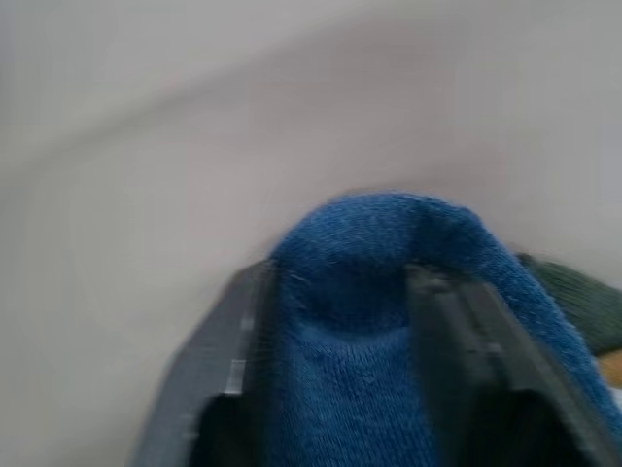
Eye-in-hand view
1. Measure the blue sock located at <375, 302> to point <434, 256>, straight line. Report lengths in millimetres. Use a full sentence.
Point <434, 256> lies at a distance from the blue sock located at <375, 302> of about 19 mm.
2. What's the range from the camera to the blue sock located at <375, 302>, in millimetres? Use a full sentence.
The estimated depth of the blue sock located at <375, 302> from the camera is 96 mm.
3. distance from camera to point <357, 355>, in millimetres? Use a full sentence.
The range from the camera to point <357, 355> is 92 mm.
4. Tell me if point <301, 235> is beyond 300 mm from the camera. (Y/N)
N.
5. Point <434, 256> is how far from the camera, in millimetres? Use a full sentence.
The camera is separated from point <434, 256> by 95 mm.
